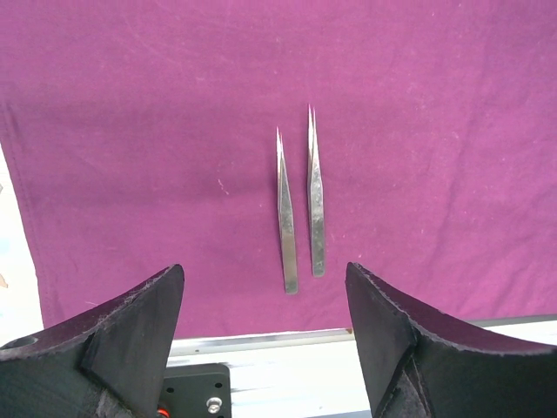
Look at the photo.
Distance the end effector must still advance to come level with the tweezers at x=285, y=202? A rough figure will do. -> 3 in.
